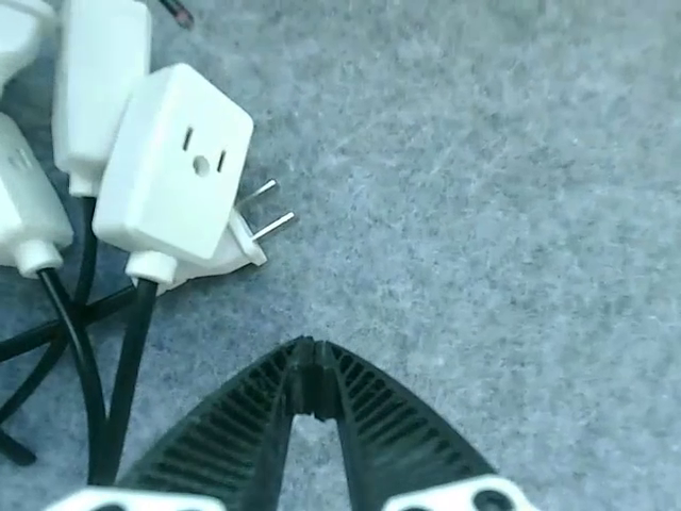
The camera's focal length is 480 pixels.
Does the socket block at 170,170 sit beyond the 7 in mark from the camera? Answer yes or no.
No.
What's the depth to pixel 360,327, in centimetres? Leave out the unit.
15.3
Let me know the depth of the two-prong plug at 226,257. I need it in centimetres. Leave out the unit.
14.2
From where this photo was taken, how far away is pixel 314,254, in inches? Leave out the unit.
6.1
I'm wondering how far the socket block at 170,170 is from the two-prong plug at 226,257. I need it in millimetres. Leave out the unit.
31
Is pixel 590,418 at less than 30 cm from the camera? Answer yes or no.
Yes.
